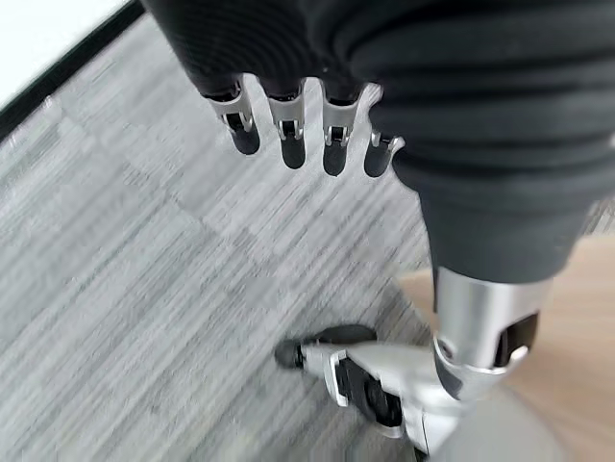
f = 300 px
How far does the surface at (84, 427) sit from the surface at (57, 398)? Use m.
Approximately 0.072 m.
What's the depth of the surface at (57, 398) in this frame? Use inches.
Approximately 21.0 in.
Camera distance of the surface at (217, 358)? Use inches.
Approximately 21.9 in.
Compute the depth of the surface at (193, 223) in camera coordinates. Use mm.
Approximately 601 mm.
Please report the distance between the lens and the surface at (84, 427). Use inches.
Approximately 20.8 in.
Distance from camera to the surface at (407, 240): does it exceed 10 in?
Yes.
